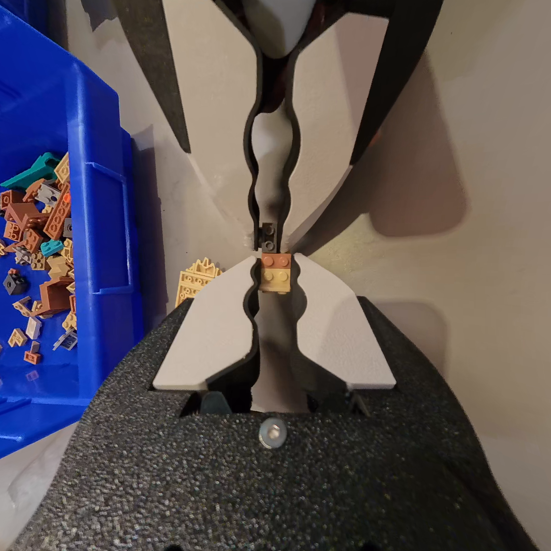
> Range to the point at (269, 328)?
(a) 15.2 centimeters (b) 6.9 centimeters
(a)
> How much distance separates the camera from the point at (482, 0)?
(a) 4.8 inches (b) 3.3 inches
(a)
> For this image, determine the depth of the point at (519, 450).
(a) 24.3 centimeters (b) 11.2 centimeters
(b)
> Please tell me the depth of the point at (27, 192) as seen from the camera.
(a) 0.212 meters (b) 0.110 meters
(a)
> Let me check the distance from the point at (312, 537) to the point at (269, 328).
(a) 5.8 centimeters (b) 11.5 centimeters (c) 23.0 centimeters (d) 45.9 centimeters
(b)
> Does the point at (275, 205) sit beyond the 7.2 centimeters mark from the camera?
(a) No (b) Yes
(b)
